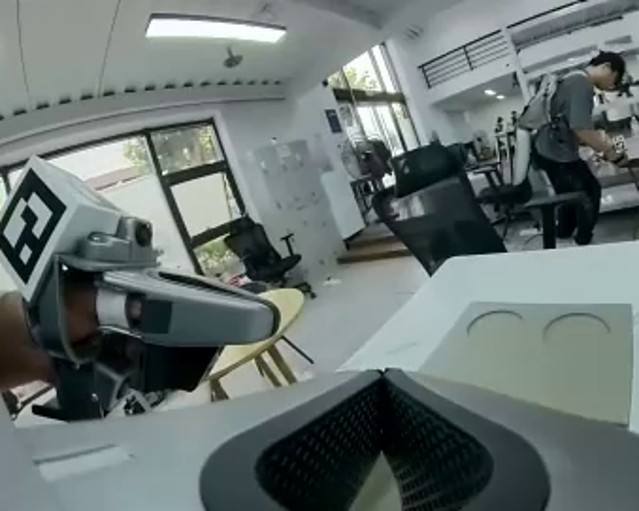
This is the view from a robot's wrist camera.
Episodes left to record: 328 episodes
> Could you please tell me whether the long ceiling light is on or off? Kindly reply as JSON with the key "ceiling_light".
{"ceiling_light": "on"}
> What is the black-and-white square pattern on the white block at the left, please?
A fiducial marker
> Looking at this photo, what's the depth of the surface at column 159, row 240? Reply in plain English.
Its depth is about 3.31 m.
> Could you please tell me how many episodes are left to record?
328 episodes
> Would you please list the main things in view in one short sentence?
In view are a gripper with a black-and-white marker, office chairs, white tables, a round wooden table, windows, a ceiling light and a person.
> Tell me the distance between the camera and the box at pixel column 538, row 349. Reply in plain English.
Somewhere near 0.26 m.
